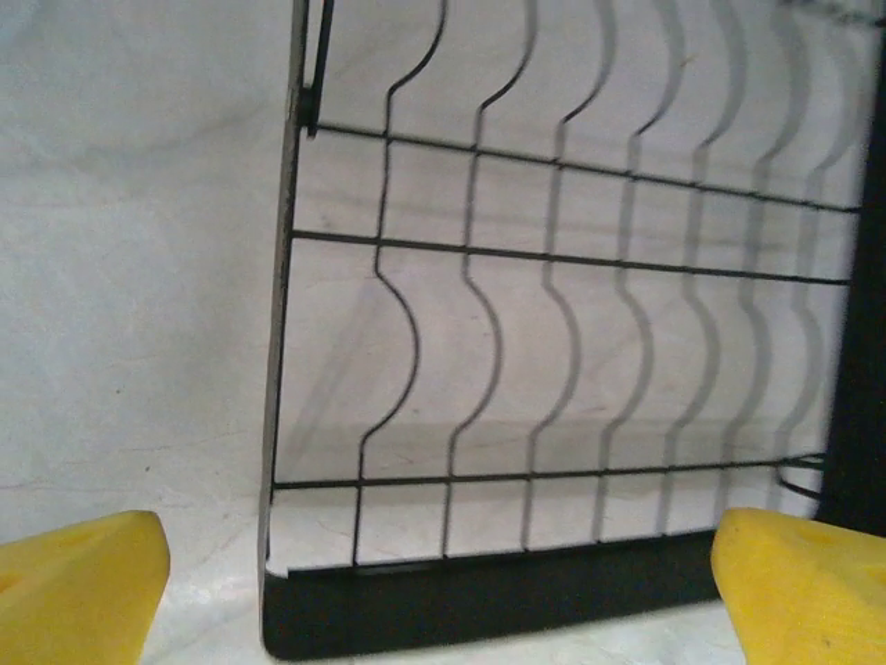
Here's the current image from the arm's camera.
If the gripper were to line up with the dish rack at <579, 262>, would it shift left or right? right
Along the tool's pointing axis, how far past the tip is the dish rack at <579, 262>? Round it. 17 centimeters
